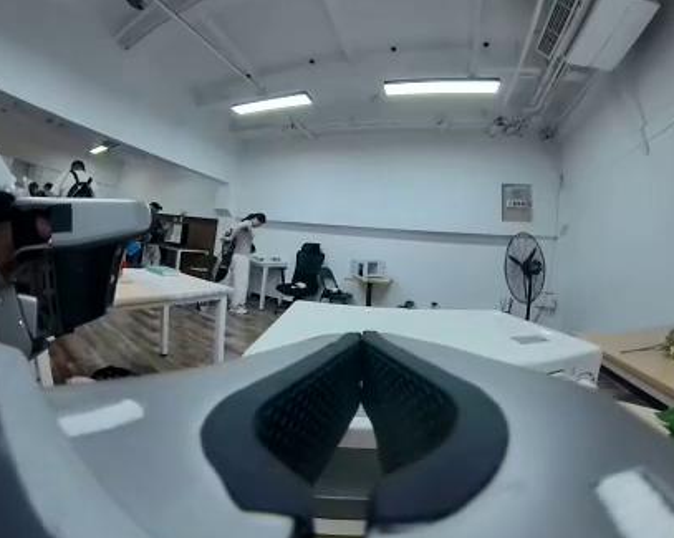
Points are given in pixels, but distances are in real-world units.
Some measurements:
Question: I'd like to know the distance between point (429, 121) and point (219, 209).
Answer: Roughly 4.27 metres

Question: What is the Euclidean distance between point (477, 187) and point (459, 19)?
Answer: Roughly 2.35 metres

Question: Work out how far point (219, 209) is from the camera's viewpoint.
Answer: Roughly 4.76 metres

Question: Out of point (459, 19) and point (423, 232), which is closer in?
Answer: Point (459, 19)

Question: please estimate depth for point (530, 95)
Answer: Roughly 2.19 metres

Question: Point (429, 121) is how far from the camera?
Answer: Roughly 3.22 metres

